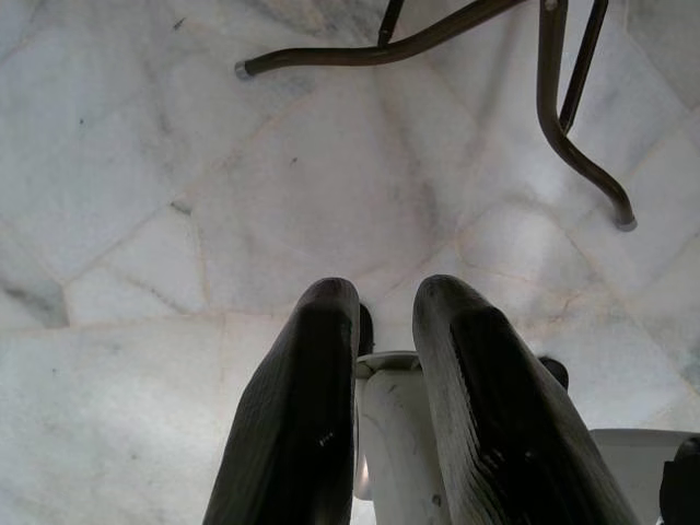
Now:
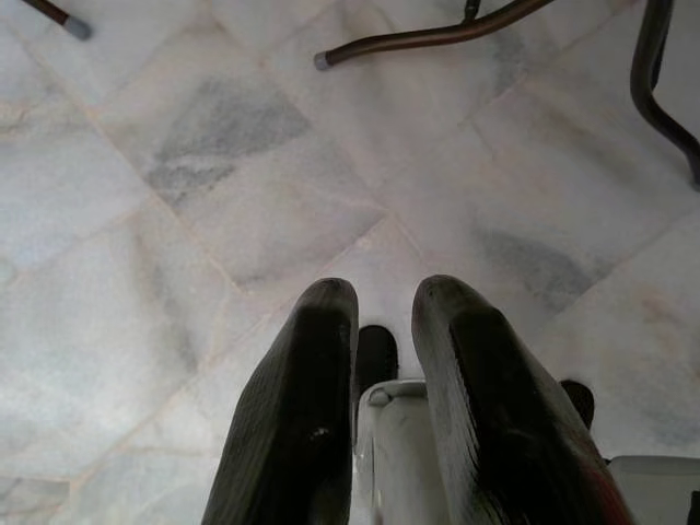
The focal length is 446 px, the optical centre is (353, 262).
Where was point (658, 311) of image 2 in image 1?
out of view
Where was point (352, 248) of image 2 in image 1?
hidden
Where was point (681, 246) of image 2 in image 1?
out of view
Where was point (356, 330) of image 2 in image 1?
on the gripper
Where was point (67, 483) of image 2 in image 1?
out of view
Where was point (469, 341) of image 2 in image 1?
on the gripper
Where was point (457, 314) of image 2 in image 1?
on the gripper
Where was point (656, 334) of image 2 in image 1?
out of view
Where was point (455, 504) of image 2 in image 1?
on the gripper
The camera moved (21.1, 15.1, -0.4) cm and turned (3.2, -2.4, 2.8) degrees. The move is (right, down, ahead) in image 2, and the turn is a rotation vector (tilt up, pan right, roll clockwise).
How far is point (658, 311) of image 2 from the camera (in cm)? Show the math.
Match in image 1: out of view, so can't triangulate
Depth by eye ≈ 67.4 cm
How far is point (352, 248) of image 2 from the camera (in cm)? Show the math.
Match in image 1: hidden, so can't triangulate
Depth by eye ≈ 66.6 cm
